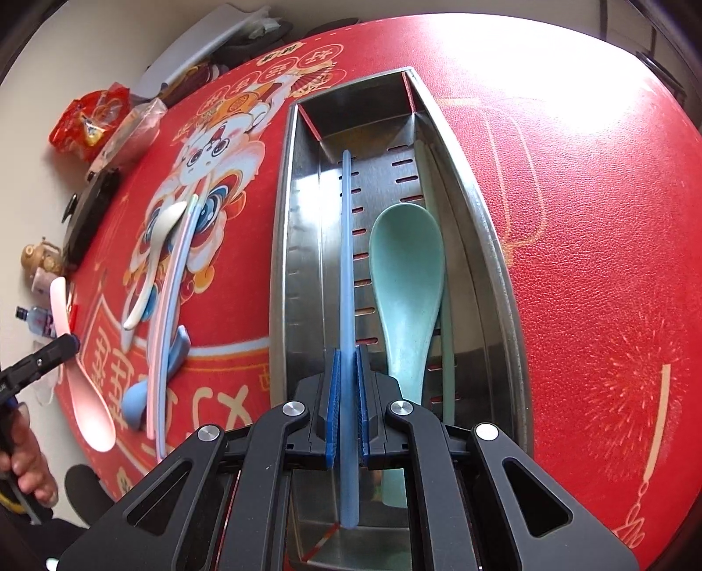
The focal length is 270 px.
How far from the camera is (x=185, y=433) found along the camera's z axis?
158mm

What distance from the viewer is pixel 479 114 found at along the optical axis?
0.16m

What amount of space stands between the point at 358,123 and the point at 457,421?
21.2cm

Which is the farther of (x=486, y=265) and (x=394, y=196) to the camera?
(x=394, y=196)

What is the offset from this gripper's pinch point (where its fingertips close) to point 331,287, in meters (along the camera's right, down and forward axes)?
(-0.009, -0.039, 0.021)

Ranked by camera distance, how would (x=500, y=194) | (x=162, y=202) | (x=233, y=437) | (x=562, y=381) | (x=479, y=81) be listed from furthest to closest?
(x=162, y=202) > (x=479, y=81) > (x=500, y=194) > (x=562, y=381) > (x=233, y=437)

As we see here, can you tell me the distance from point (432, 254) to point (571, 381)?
0.317 feet

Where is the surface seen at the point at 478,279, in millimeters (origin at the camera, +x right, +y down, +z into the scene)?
(57, -6, 109)

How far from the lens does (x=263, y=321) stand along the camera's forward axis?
6.38 inches

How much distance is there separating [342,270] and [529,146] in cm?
15.6

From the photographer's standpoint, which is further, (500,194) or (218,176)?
(218,176)

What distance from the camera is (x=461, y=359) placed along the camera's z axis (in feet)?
0.38

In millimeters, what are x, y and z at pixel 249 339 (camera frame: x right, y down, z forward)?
(-61, 30, 162)

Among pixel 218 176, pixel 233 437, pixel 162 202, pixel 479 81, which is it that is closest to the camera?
pixel 233 437

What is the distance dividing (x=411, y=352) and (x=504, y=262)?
0.05 meters

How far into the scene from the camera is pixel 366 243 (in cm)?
15.2

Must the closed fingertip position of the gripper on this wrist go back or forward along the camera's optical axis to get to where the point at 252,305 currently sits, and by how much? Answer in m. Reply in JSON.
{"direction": "forward", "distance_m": 0.040}

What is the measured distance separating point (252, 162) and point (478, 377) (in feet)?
0.80

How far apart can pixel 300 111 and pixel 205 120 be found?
0.923ft

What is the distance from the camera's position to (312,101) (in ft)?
0.54

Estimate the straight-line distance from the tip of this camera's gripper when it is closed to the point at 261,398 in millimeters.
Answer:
60

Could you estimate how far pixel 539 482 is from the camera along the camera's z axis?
1.65 inches

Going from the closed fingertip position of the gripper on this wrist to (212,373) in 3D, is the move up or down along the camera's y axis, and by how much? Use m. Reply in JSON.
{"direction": "down", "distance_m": 0.020}

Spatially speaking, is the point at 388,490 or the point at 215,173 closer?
the point at 388,490

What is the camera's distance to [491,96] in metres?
0.16

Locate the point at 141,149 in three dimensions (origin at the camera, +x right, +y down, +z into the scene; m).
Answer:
(-0.442, -0.305, 0.398)

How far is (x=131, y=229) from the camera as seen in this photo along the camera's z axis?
0.981 feet
